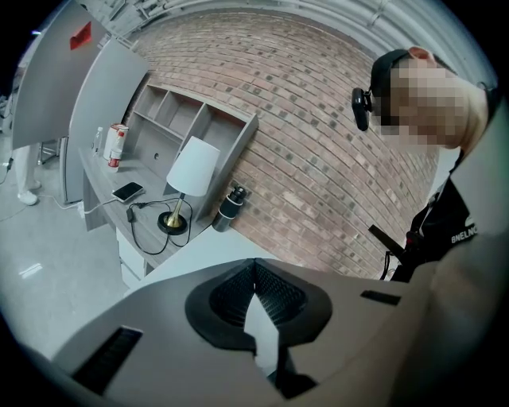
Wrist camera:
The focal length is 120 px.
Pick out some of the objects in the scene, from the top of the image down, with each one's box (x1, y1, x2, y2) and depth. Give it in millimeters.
gray wooden shelf: [124, 83, 258, 219], 570 mm
white table lamp: [158, 137, 220, 235], 359 mm
black bottle: [212, 186, 247, 232], 555 mm

